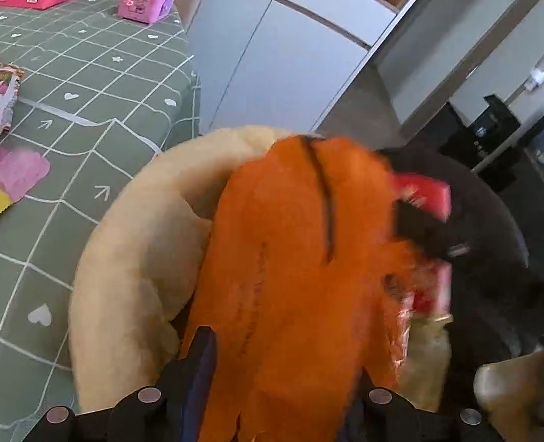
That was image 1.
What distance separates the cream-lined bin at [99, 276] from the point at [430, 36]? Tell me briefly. Close to 376.5 cm.
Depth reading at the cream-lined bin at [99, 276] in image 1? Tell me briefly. I'd estimate 10.2 cm.
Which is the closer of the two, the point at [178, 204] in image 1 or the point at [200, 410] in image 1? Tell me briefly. That's the point at [200, 410] in image 1.
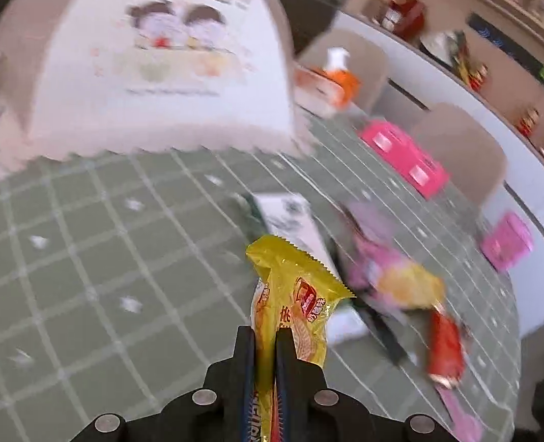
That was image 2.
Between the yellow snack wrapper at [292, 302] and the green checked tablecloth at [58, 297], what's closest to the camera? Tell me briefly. The yellow snack wrapper, I think.
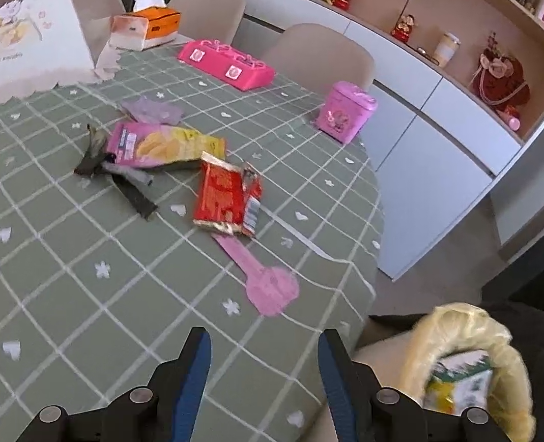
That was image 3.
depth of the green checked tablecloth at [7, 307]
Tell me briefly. Close to 16.5 cm.
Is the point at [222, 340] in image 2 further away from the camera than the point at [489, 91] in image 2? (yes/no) No.
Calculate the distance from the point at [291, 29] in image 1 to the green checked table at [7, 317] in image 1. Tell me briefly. 119.9 cm or so.
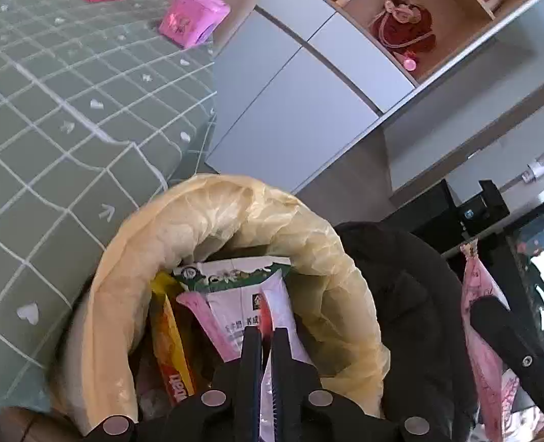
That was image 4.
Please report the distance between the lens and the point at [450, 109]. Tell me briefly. Around 290.8 cm.
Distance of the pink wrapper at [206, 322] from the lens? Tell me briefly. Looks like 18.0 cm.
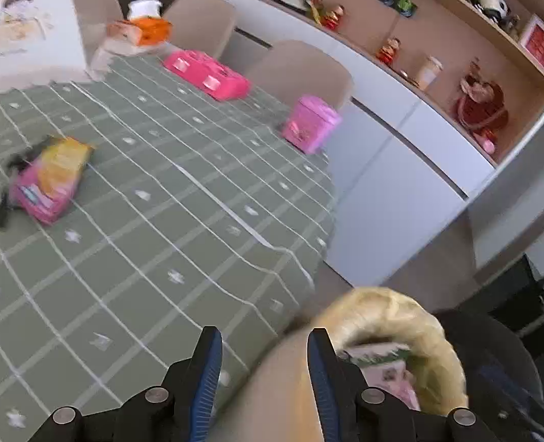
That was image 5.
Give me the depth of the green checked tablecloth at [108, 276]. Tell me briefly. It's 24.8 cm away.
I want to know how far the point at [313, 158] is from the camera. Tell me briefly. Somewhere near 58.9 cm.
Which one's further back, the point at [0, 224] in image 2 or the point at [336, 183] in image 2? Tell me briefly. I'd go with the point at [336, 183] in image 2.
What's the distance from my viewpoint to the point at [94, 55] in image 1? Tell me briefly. Looks like 29.8 cm.
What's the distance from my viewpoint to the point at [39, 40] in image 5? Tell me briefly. The depth is 35.5 cm.
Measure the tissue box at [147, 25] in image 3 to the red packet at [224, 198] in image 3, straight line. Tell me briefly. Looks like 45.8 cm.
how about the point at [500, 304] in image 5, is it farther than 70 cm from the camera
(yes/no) Yes.
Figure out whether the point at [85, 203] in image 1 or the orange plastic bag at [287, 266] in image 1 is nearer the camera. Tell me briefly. The orange plastic bag at [287, 266] in image 1 sits closer.
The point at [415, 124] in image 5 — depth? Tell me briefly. Roughly 111.6 cm from the viewpoint.
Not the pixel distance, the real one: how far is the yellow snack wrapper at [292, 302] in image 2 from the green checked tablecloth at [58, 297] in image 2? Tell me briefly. Looks like 18.5 cm.
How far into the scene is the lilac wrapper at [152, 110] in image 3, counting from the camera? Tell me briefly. About 39.2 cm from the camera.
